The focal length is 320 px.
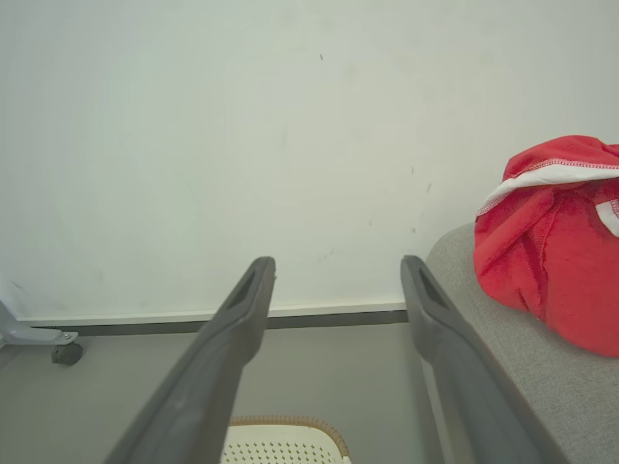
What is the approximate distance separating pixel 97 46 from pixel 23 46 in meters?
0.148

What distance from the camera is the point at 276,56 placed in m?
0.558

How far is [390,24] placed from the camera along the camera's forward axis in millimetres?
508

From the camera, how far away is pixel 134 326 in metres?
0.867

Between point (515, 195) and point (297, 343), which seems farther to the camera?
point (297, 343)

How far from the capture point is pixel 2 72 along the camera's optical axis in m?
0.645

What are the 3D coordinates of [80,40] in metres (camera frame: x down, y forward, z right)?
(-0.332, 0.600, -0.395)

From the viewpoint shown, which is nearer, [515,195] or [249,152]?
[515,195]

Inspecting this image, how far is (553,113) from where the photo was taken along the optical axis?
51.0 centimetres

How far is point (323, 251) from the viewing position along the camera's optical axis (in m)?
0.697

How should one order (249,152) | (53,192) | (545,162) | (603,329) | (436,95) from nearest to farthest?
(603,329)
(545,162)
(436,95)
(249,152)
(53,192)

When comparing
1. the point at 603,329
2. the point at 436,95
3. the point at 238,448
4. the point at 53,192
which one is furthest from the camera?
the point at 53,192

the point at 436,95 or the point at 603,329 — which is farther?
the point at 436,95

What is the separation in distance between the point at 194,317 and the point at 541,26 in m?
0.918

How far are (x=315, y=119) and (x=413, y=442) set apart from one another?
0.595 m

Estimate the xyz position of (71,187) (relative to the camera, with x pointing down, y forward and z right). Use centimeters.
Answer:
(-9.3, 72.9, -50.4)

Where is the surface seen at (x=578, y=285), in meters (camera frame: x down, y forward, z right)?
(0.044, 0.231, 0.222)

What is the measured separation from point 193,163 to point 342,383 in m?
0.538

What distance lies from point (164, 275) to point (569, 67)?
0.912m

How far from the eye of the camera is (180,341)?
2.730ft

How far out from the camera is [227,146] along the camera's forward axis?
2.087 ft

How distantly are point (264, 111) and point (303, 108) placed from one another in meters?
0.072

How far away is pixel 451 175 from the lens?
584 millimetres
